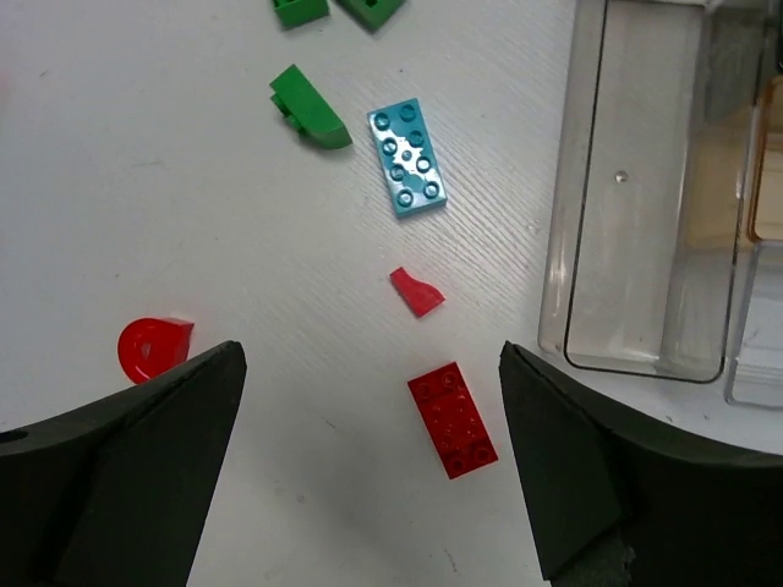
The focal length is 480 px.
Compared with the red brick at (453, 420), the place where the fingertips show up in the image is higher.
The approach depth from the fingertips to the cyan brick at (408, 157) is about 0.162 m.
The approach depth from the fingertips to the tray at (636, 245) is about 0.130 m.
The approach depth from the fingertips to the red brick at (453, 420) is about 0.042 m.
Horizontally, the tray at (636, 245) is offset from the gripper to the right.
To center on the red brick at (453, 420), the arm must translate right.
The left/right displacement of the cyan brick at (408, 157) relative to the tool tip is 0.015 m to the right.
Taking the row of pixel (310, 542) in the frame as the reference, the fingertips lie above it.
